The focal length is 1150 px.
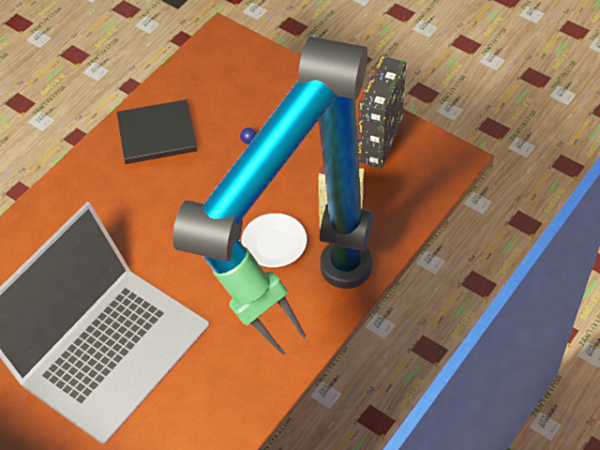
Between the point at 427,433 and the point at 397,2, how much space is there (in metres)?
2.36

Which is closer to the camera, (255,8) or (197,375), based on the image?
(197,375)

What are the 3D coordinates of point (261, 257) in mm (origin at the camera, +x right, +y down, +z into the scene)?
(-86, 71, 2537)

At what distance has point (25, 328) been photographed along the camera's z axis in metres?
2.34

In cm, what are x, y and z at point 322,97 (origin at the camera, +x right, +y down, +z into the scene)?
(3.5, -20.4, 184.5)

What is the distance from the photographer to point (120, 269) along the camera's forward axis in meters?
2.50

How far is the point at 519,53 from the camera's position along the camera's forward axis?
155.25 inches

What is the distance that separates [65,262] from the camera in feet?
7.80

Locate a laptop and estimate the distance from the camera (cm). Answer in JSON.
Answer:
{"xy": [90, 328], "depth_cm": 243.8}

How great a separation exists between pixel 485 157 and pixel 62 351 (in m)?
1.06

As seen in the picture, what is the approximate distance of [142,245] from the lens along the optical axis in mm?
2574

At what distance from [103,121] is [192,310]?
592mm

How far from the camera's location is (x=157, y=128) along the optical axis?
274.2 centimetres

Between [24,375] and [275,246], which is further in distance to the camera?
[275,246]

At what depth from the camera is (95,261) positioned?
7.995 ft

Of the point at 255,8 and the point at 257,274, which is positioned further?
the point at 255,8

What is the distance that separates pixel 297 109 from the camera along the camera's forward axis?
1.85 meters

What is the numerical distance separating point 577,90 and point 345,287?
5.555 ft
